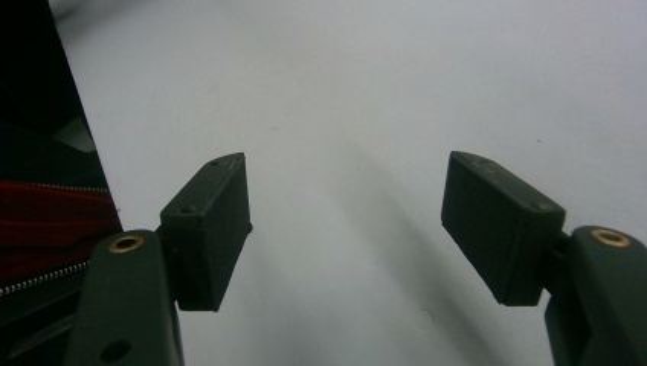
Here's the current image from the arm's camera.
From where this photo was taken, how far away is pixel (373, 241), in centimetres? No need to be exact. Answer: Around 14 cm.
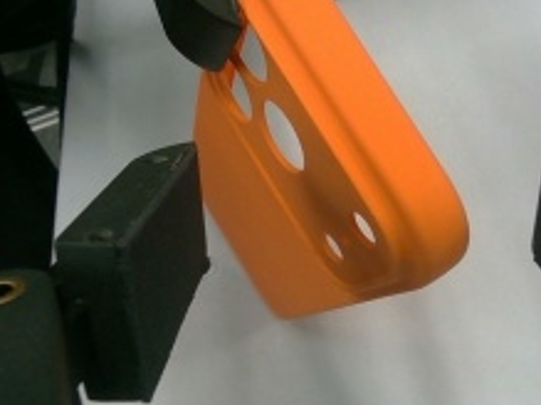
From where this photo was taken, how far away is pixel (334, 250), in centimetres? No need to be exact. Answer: Around 12 cm.
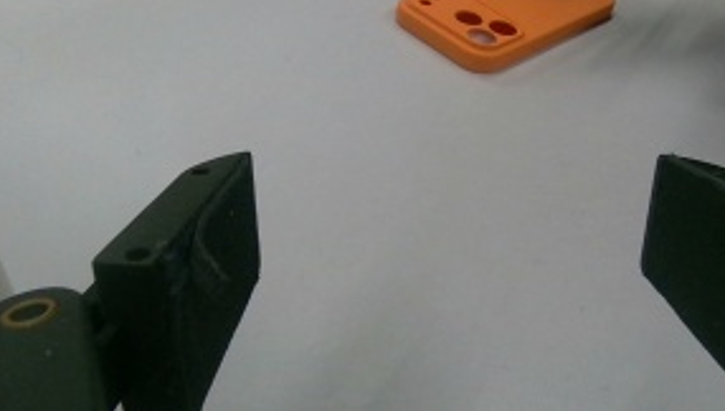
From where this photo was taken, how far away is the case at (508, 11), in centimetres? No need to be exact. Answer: Around 32 cm.
